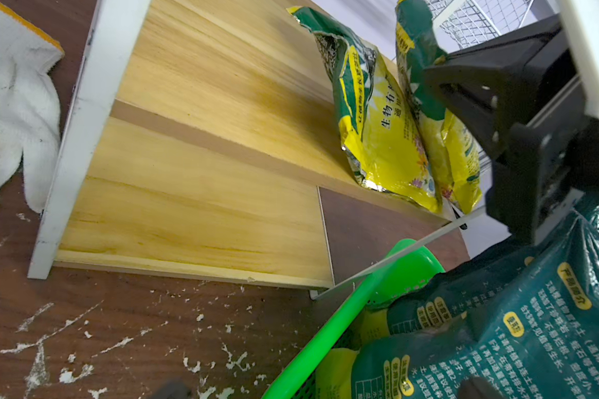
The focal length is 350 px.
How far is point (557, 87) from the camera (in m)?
0.14
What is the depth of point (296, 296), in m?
0.43
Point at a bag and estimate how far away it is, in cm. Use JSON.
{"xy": [453, 149], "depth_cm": 25.5}
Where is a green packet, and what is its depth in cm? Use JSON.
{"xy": [579, 344], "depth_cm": 22.0}
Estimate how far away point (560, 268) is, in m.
0.22
